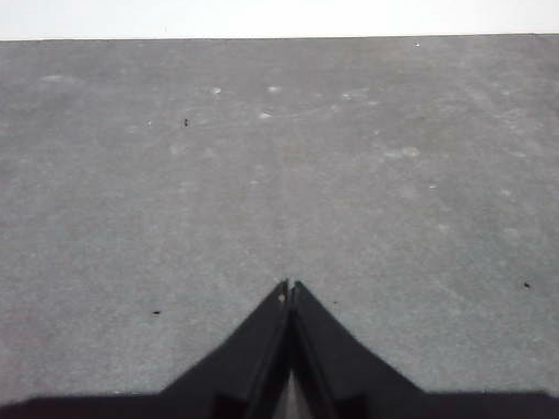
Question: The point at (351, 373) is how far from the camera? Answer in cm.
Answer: 8.4 centimetres

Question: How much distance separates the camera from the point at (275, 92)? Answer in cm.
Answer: 54.5 centimetres

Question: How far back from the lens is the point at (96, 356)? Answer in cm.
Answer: 25.4 centimetres

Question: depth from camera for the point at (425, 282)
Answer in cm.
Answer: 29.9 centimetres

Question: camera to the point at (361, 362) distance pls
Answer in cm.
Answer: 8.8 centimetres

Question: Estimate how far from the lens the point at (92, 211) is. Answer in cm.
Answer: 35.5 centimetres

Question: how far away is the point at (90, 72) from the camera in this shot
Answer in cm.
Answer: 58.3 centimetres

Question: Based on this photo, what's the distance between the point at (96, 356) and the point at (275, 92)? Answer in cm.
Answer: 36.6 centimetres

